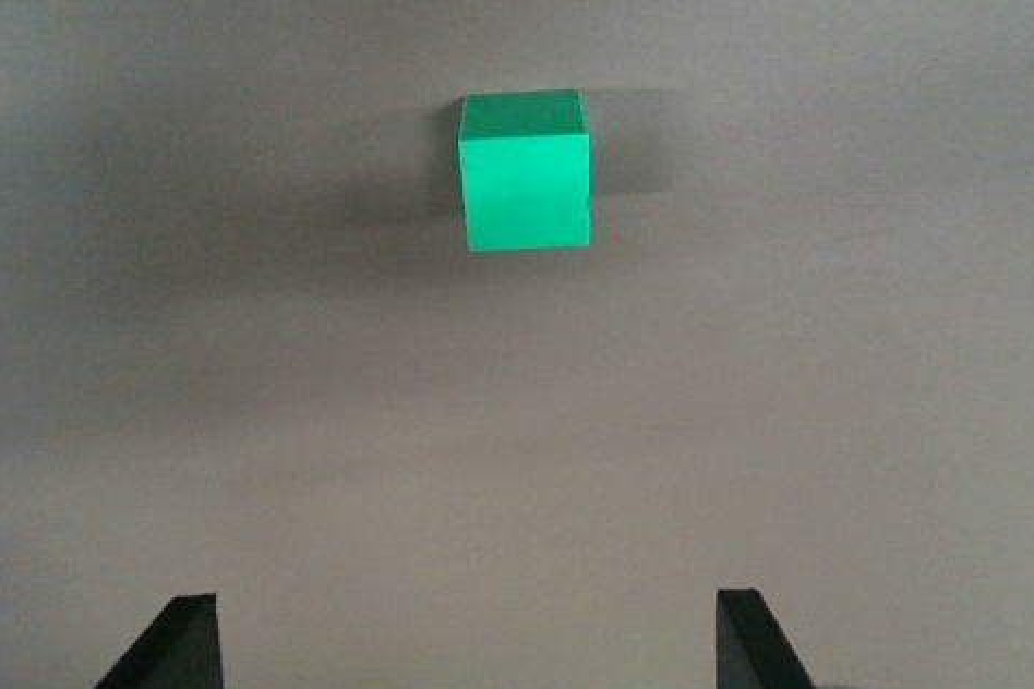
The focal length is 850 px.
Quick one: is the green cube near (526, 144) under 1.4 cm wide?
no
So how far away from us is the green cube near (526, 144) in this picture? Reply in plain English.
The distance between the lens and the green cube near (526, 144) is 22.7 cm.
